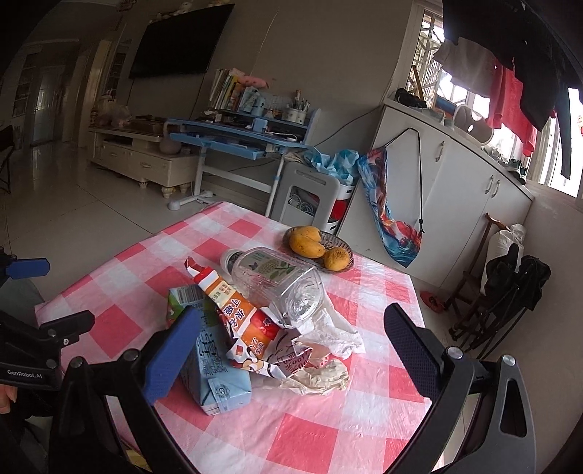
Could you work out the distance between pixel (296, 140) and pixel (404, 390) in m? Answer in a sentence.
The distance is about 1.31 metres.
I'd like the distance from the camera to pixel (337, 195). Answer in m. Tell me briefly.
1.13 metres or so.
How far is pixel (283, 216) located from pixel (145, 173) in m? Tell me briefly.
approx 1.10 metres
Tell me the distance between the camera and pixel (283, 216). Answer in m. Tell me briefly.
About 1.33 metres.
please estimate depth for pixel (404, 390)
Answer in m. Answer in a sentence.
That's 0.21 metres.
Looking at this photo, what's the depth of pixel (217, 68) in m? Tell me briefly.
Somewhere near 1.27 metres.
